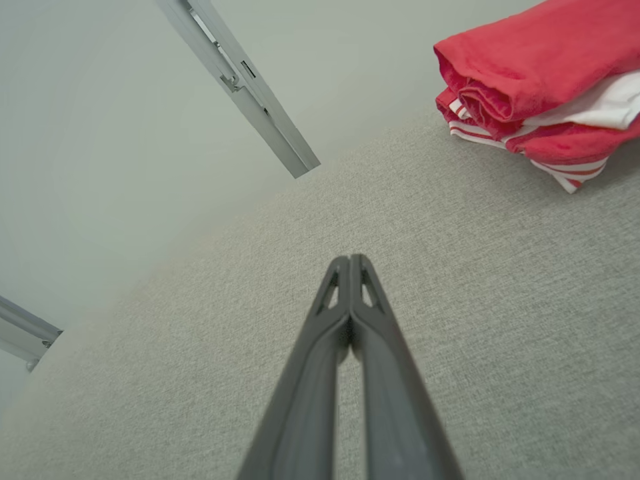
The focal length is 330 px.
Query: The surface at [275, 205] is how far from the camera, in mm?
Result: The camera is 413 mm from the surface at [275, 205].
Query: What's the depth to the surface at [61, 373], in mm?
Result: Approximately 438 mm.
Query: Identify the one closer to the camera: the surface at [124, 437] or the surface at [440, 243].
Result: Closer: the surface at [440, 243]
